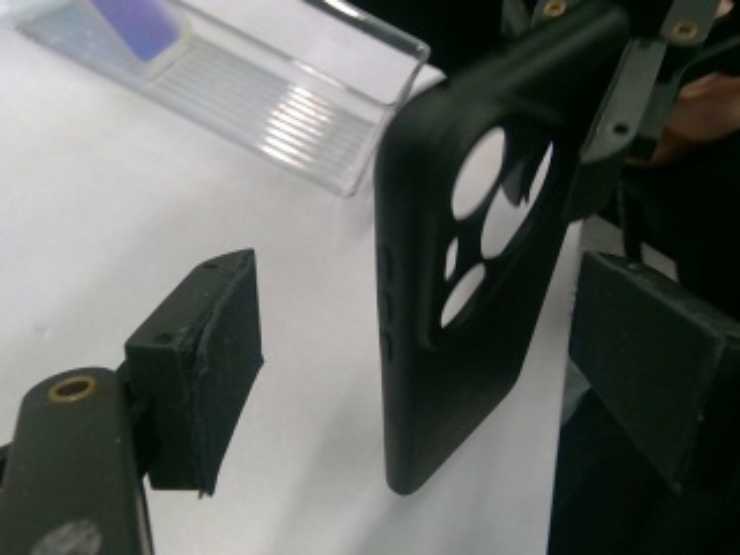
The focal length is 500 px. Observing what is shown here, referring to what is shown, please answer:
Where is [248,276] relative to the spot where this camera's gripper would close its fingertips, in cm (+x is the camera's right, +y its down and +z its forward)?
(-3.3, -0.2, -1.1)

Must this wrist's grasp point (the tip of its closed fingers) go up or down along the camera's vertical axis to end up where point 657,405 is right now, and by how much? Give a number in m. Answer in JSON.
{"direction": "down", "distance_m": 0.019}

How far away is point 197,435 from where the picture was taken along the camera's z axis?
0.249 feet

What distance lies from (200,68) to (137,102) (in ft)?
0.203

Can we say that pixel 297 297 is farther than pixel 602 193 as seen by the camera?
Yes

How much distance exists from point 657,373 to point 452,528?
0.569 ft

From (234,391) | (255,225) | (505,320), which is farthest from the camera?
(255,225)

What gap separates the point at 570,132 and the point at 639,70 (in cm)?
2.0

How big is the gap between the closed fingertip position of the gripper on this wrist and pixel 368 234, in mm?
210

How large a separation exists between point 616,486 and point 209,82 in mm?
364

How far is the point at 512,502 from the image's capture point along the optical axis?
0.795 ft

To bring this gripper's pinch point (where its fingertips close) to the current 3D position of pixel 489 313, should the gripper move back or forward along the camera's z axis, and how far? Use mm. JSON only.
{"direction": "forward", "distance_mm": 27}

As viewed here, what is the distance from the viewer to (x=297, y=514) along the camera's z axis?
20.7 cm

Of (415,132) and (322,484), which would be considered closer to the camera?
(415,132)

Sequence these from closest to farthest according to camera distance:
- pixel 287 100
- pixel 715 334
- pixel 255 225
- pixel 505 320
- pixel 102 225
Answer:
pixel 715 334 < pixel 505 320 < pixel 102 225 < pixel 255 225 < pixel 287 100

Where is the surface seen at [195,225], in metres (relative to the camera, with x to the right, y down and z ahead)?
(-0.097, -0.029, 0.279)

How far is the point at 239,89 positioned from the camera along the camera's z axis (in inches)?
14.28

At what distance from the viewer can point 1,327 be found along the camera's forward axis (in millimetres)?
212

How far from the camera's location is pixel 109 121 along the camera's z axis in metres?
0.304

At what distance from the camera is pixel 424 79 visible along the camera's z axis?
46.0cm

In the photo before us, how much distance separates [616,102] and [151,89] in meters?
0.313

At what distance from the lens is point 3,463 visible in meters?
0.063

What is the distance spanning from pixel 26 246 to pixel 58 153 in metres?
0.068

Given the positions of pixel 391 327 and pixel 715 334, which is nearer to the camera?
pixel 715 334

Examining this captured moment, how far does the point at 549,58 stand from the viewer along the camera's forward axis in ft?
0.322

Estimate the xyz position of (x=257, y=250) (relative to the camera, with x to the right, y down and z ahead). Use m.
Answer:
(-0.063, -0.015, 0.283)

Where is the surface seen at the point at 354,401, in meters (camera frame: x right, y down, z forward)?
(-0.007, 0.061, 0.247)
